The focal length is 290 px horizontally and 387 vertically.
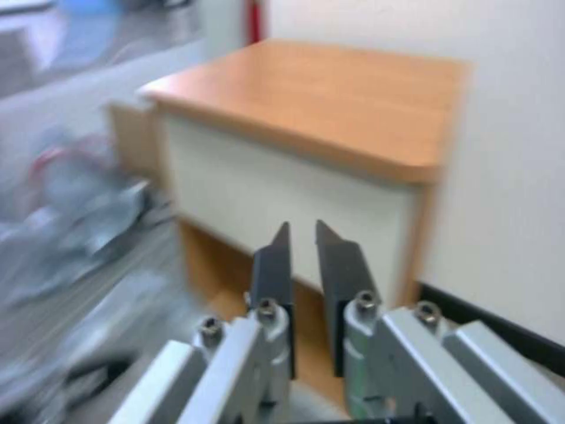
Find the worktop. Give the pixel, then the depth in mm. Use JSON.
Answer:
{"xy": [330, 106], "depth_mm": 351}

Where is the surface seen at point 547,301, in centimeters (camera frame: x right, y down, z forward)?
(55.4, 14.0, 59.4)

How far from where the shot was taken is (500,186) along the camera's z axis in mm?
556

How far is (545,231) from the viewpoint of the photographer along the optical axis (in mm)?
546

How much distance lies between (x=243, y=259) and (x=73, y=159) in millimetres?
478

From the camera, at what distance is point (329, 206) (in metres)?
0.34

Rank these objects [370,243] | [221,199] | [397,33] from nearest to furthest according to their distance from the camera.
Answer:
[370,243] < [221,199] < [397,33]

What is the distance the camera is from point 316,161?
1.041ft

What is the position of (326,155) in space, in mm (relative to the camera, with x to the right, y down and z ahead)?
(45, -44, 294)

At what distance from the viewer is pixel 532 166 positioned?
0.52 metres

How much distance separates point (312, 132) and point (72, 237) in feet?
2.51

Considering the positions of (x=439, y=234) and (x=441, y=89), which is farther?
(x=439, y=234)

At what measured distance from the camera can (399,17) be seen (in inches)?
21.09

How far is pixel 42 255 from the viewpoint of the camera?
74.3 centimetres

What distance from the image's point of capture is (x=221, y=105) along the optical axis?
366 millimetres

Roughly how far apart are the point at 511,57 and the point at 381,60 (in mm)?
214

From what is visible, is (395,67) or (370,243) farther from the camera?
(395,67)

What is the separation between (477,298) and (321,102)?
57.8 cm
